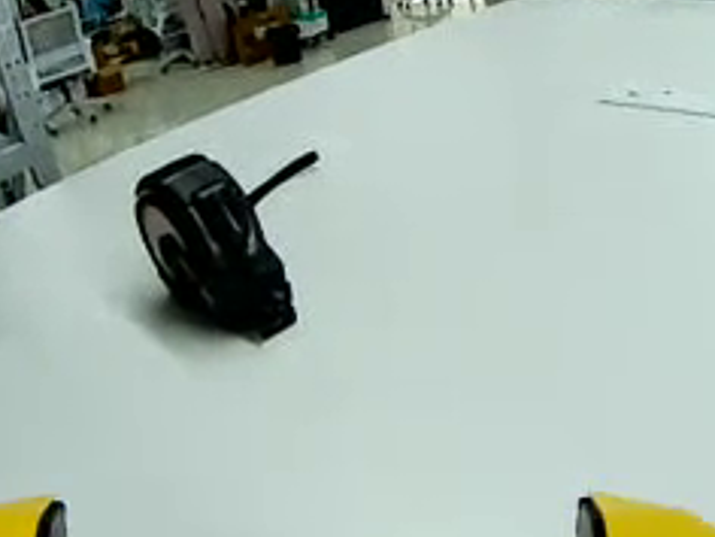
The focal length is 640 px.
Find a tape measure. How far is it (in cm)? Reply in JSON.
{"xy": [216, 238], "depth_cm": 32.5}
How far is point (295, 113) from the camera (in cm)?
71.8
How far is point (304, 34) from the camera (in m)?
4.783
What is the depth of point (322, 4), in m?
4.896
